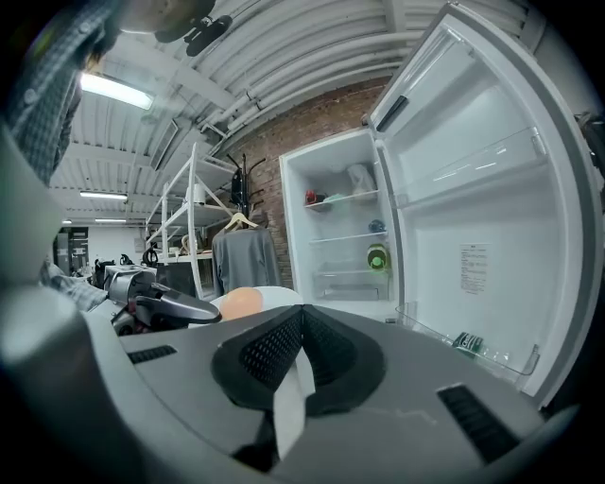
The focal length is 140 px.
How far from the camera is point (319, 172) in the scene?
0.80 metres

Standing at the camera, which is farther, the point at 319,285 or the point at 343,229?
the point at 343,229

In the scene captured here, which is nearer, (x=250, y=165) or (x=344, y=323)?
(x=344, y=323)

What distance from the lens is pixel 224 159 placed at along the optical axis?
1750mm

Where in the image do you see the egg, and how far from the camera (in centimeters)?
[238, 303], 15.3 centimeters

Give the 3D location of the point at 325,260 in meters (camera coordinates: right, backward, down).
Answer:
(0.153, -1.001, 0.149)

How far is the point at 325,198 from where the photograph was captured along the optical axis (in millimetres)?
760

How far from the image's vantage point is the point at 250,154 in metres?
1.53

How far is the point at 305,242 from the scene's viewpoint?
74.8 centimetres

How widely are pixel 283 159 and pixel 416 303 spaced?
2.656 feet

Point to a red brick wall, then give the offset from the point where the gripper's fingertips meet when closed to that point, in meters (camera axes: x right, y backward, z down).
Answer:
[321,113], offset (0.180, -1.016, -1.269)

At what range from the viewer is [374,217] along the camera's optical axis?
870 millimetres

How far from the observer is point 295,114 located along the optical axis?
1.26 m

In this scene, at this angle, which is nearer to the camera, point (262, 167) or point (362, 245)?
point (362, 245)

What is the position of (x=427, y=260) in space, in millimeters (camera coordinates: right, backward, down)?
(319, -301, 54)

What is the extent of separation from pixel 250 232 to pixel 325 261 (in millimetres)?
545

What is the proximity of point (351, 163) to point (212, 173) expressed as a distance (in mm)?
1399

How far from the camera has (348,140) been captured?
0.54m

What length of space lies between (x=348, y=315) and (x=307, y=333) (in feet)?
0.11
